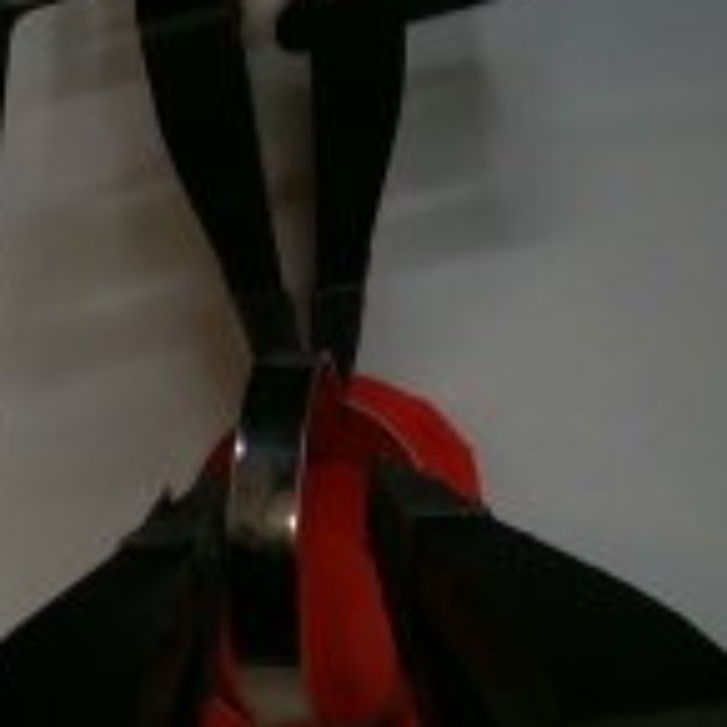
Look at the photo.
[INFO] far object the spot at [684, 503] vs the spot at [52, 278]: the spot at [52, 278]
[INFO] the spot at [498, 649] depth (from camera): 8.8 cm
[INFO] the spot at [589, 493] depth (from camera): 20.7 cm
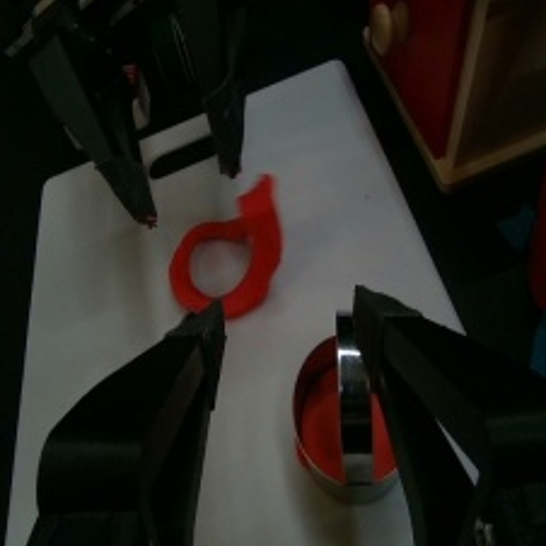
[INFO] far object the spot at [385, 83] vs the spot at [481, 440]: the spot at [385, 83]
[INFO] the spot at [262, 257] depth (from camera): 23.6 cm
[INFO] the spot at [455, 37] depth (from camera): 21.7 cm
